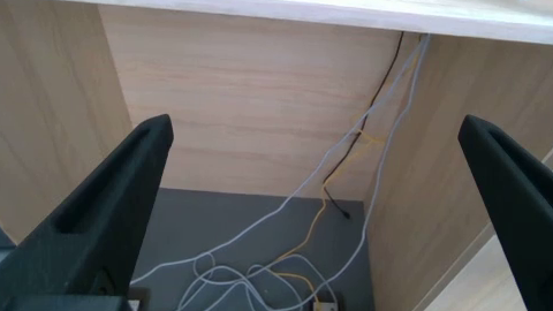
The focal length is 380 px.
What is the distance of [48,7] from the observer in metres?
0.687

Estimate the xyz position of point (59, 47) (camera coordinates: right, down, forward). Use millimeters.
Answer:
(-404, -201, 730)

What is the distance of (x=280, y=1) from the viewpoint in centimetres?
30.6

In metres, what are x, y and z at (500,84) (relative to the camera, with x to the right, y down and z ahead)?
(0.340, -0.107, 0.568)

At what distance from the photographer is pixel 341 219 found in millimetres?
1271

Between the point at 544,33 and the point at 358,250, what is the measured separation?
0.980m

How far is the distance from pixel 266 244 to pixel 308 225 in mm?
149

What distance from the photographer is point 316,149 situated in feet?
3.738

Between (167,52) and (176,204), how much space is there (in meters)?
0.556

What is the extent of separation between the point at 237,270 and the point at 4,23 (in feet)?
2.765

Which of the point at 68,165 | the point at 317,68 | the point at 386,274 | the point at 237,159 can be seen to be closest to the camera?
the point at 68,165

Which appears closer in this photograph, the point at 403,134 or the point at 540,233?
the point at 540,233

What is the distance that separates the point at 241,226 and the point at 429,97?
0.710 meters

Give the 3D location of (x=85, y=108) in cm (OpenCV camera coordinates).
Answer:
(-40.8, -10.0, 84.5)

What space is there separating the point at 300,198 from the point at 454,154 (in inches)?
26.72

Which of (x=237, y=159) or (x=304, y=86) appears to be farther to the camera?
(x=237, y=159)

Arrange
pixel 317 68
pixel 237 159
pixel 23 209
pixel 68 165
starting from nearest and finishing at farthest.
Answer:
1. pixel 23 209
2. pixel 68 165
3. pixel 317 68
4. pixel 237 159

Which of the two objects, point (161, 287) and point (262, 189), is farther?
point (262, 189)

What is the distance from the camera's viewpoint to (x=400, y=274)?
0.934 meters

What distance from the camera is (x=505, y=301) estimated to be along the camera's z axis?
2.437ft

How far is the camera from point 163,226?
1247mm

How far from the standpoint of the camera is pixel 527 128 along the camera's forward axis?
19.85 inches

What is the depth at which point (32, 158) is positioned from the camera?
0.684 m
